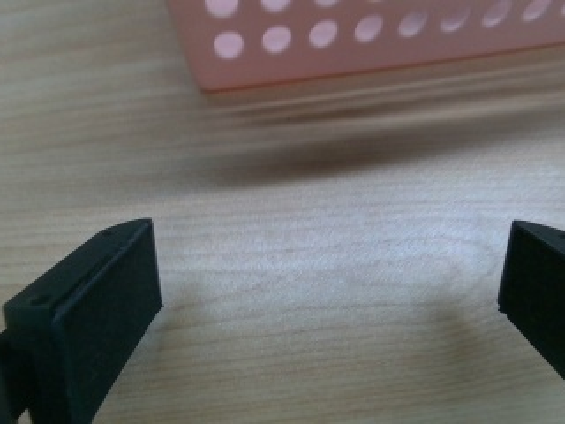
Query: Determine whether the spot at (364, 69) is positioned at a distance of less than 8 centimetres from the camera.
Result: nope
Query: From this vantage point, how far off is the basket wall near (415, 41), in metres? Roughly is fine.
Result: The basket wall near (415, 41) appears at a camera distance of 0.13 metres.
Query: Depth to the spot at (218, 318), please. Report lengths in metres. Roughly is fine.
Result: The spot at (218, 318) sits 0.11 metres from the camera.
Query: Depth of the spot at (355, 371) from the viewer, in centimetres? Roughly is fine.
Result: The depth of the spot at (355, 371) is 10 centimetres.
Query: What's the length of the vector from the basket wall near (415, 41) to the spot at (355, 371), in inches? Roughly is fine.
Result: distance from the basket wall near (415, 41) to the spot at (355, 371) is roughly 4 inches
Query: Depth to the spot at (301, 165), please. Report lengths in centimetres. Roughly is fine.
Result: Relative to the camera, the spot at (301, 165) sits at a depth of 13 centimetres.
